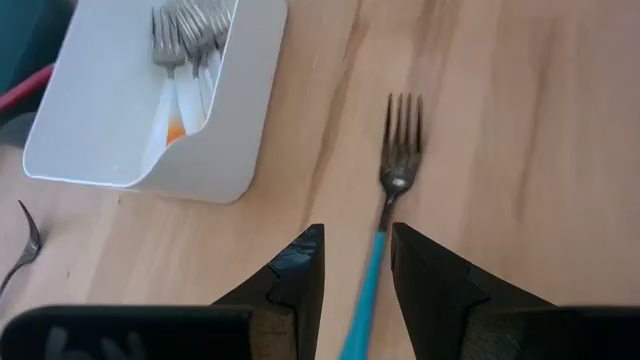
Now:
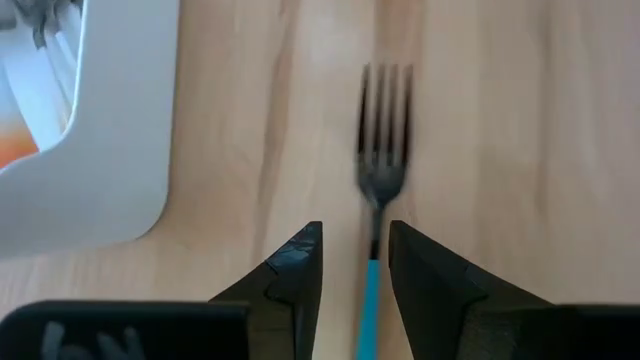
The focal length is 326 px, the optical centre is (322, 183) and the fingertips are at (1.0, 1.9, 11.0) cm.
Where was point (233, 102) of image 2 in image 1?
[305, 114]
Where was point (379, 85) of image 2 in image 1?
[399, 109]
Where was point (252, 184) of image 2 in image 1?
[308, 173]
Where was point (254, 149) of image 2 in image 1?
[313, 148]
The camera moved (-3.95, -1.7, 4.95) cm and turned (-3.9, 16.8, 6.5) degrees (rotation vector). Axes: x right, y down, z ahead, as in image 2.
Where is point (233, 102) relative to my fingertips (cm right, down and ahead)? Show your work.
Same point in image 1: (305, 114)
Lens distortion: small
Corrected for the turn = (305, 114) rotated by (3.9, -16.8, -6.5) degrees = (194, 93)
Shift in x = 194 − 233 = -39 px
Pixels from centre = 194 − 322 = -128 px
Depth = (focal length × move right − pixels from centre × move ahead) ÷ shift = (326 × (-3.95) − (-128) × 4.95) ÷ (-39) = (-1287.7 − (-633.6)) ÷ (-39) = -654.1 ÷ (-39) = 16.8 cm
Right of the camera = (x − centre x) × depth ÷ focal length = (233 − 322) × 16.8 ÷ 326 = -4.6 cm
Down from the camera = (y − centre y) × depth ÷ focal length = (102 − 183) × 16.8 ÷ 326 = -4.2 cm
Offset = (right, down, depth) − fingertips = (-4.6, -4.2, 16.8) − (1.0, 1.9, 11.0) = (-5.6, -6.1, 5.8) cm
Would closing now pinch that exact spot? no
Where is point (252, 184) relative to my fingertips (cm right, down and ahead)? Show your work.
Same point in image 1: (308, 173)
Lens distortion: small
Corrected for the turn = (308, 173) rotated by (3.9, -16.8, -6.5) degrees = (206, 157)
Shift in x = 206 − 252 = -46 px
Pixels from centre = 206 − 322 = -116 px
Depth = (focal length × move right − pixels from centre × move ahead) ÷ shift = (326 × (-3.95) − (-116) × 4.95) ÷ (-46) = (-1287.7 − (-574.2)) ÷ (-46) = -713.5 ÷ (-46) = 15.5 cm
Right of the camera = (x − centre x) × depth ÷ focal length = (252 − 322) × 15.5 ÷ 326 = -3.3 cm
Down from the camera = (y − centre y) × depth ÷ focal length = (184 − 183) × 15.5 ÷ 326 = 0.0 cm
Offset = (right, down, depth) − fingertips = (-3.3, 0.0, 15.5) − (1.0, 1.9, 11.0) = (-4.3, -1.9, 4.5) cm
Would closing now pinch that exact spot? no
